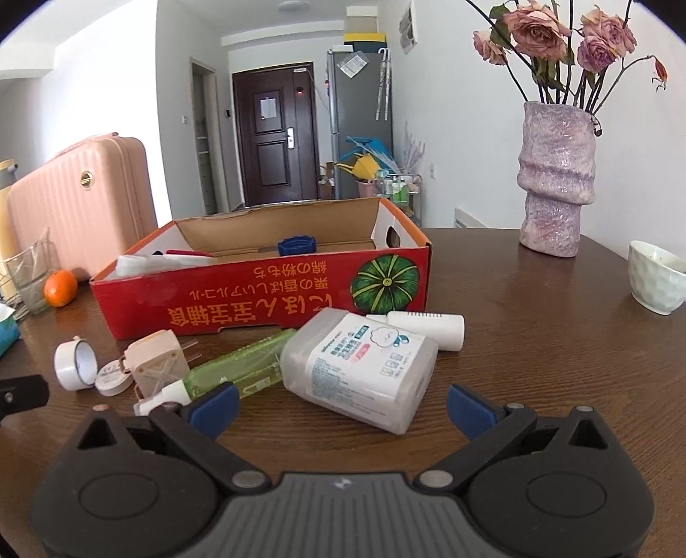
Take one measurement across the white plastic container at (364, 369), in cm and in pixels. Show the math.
Physical span ≈ 6.5 cm
Opposite edges: (339, 413), (372, 319)
Span in the image = sqrt((372 - 339)^2 + (413 - 319)^2) = 100 px
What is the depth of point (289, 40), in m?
3.225
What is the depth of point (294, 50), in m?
3.328
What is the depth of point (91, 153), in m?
0.320
